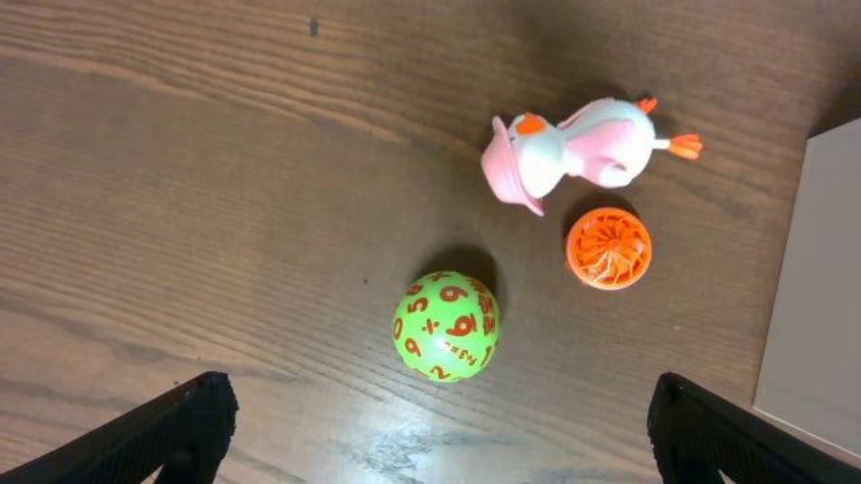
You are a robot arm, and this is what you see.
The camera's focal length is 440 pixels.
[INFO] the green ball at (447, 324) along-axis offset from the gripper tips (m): 0.12
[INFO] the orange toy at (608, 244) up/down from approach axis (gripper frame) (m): down 0.05
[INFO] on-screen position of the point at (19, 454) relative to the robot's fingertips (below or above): below
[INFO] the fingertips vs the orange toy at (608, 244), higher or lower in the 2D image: lower
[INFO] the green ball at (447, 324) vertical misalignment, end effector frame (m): down 0.07
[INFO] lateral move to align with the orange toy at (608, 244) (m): right 0.11
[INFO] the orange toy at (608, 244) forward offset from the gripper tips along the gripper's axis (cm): 18
